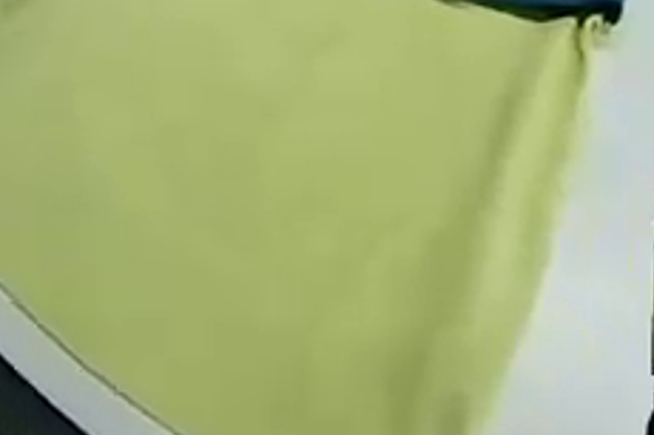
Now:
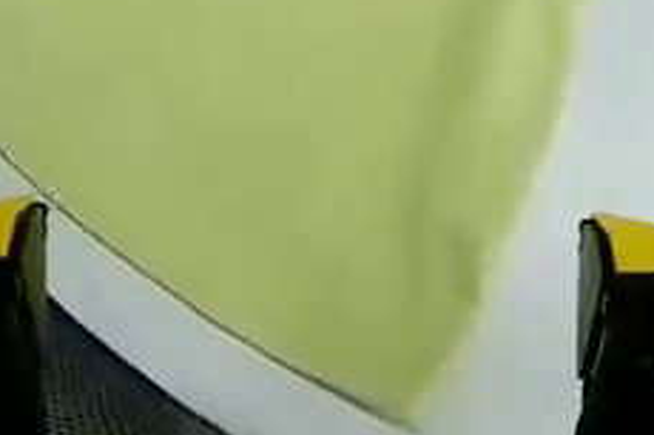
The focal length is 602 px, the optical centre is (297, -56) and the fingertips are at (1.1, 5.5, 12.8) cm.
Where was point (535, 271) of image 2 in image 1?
[512, 431]
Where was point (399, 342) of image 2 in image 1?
out of view
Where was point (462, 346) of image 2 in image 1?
out of view
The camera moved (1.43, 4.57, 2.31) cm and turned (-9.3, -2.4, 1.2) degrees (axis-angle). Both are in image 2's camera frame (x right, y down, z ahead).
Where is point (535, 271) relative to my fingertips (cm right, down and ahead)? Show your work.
Match in image 1: (512, 431)
Lens distortion: too large to triangulate
Depth ≈ 14.0 cm
Right of the camera ≈ 6.6 cm
Down from the camera ≈ 9.1 cm
Offset = (right, down, depth) - fingertips = (6.6, 9.1, 14.0) - (1.1, 5.5, 12.8) = (5.5, 3.6, 1.2) cm
Between the fingers? no
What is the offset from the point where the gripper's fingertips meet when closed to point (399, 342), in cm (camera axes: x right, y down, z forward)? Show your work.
Match in image 1: out of view, so can't triangulate
Depth ≈ 13.6 cm
Right of the camera ≈ 2.8 cm
Down from the camera ≈ 10.8 cm
Offset = (right, down, depth) - fingertips = (2.8, 10.8, 13.6) - (1.1, 5.5, 12.8) = (1.7, 5.3, 0.8) cm
Between the fingers? no
